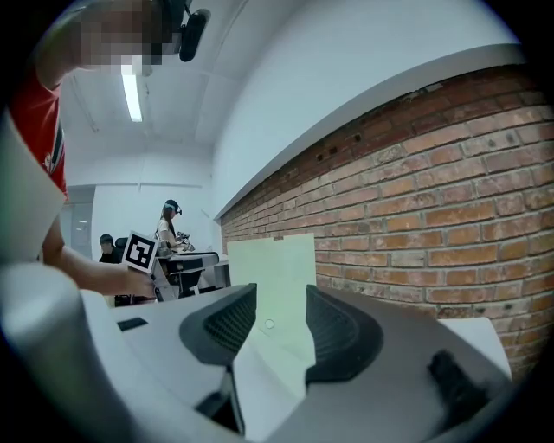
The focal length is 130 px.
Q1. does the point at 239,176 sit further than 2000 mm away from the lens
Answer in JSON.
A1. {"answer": false}

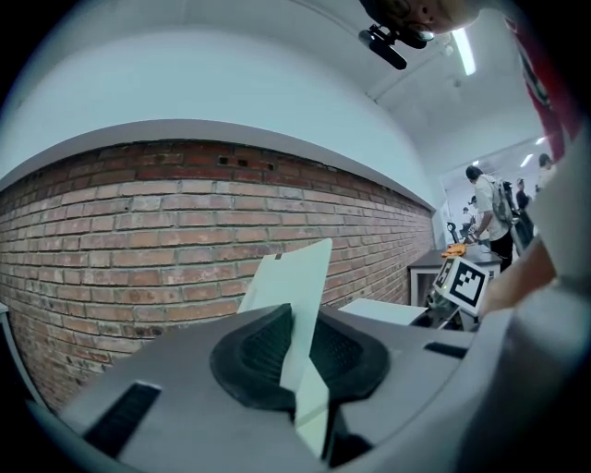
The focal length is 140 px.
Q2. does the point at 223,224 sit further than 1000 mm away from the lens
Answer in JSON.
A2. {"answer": false}

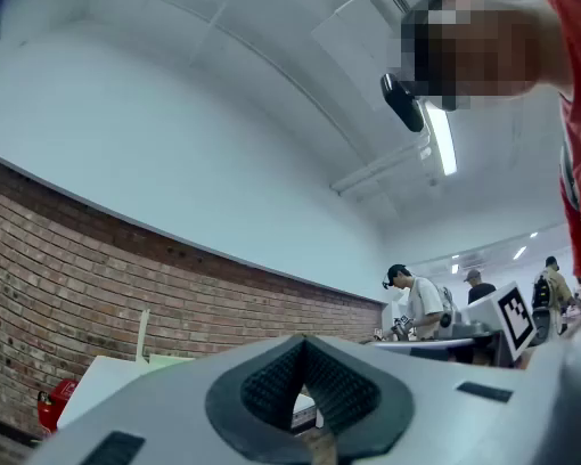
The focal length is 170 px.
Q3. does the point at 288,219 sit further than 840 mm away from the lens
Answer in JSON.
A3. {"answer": true}

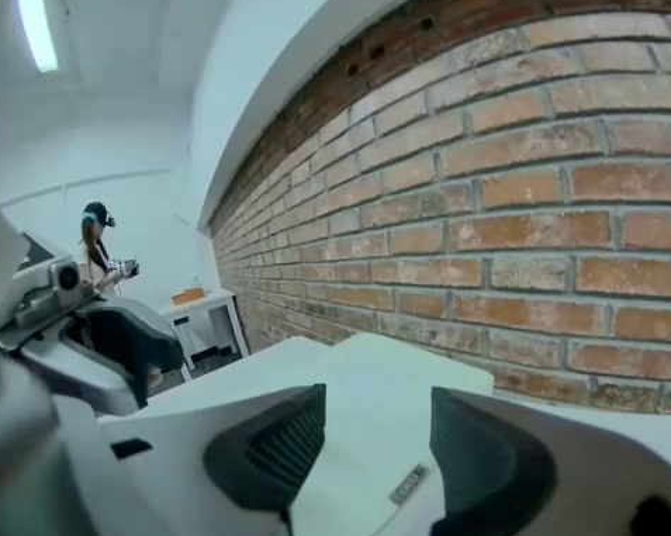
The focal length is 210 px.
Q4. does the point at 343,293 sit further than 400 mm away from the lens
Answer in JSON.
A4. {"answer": true}

